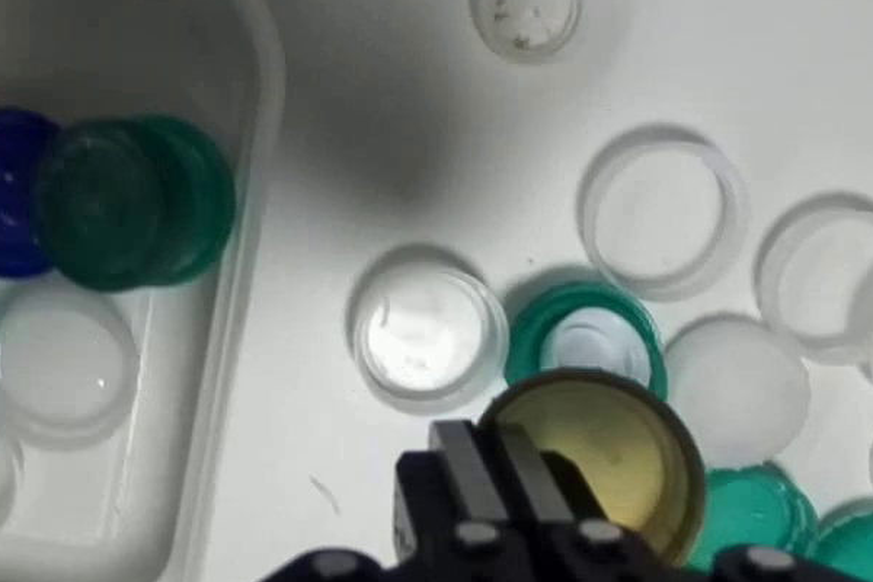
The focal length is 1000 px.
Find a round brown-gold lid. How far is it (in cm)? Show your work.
Position in the image: (632, 459)
Opposite edges: (524, 379), (704, 509)
Span in the image = √((704 - 524)² + (509 - 379)²) = 222 px
Real span ≈ 3.7 cm
Depth = focal length × real span / span in the image = 1000 × 3.7 / 222 = 16.7 cm
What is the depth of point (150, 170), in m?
0.218
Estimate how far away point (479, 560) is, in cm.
11.7
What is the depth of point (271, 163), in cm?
25.0
